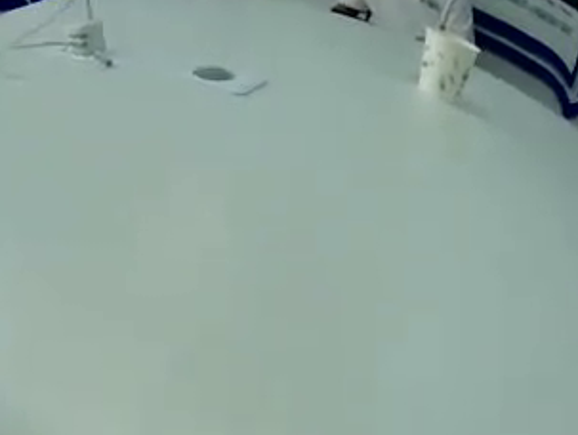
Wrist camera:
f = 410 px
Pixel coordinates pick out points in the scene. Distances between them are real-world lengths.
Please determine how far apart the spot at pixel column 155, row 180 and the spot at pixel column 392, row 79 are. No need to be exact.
37 cm
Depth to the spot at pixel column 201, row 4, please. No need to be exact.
70 cm
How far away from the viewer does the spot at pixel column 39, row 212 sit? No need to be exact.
19 cm
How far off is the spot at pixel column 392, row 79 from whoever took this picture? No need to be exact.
49 cm
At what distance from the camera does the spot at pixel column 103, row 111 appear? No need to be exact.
29 cm
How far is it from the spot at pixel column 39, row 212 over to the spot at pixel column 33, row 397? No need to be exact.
11 cm
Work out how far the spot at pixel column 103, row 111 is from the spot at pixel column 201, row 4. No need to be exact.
52 cm
